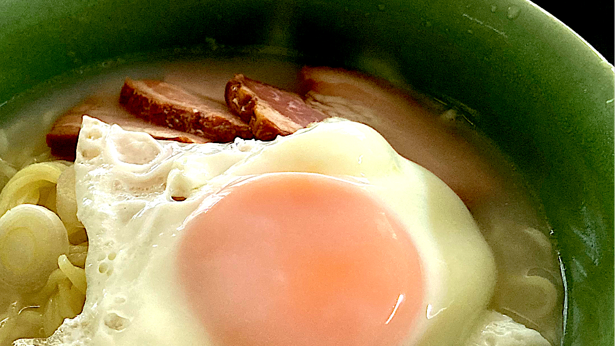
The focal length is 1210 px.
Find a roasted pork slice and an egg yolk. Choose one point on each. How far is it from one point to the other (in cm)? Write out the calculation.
Roasted pork slice: at (403, 127), depth: about 26.5 cm
Egg yolk: at (302, 279), depth: about 21.5 cm
Gap in the image plane: about 3.8 cm
Depth gap = 26.5 - 21.5 = 5.0 cm
Distance = sqrt(gap in the image plane^2 + depth gap^2) = sqrt(3.8^2 + 5.0^2) = 6.3 cm
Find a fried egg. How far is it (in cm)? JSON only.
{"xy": [255, 309], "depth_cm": 21.3}
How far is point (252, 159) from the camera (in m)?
0.236
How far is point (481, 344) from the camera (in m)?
0.224
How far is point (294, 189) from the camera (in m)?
0.225
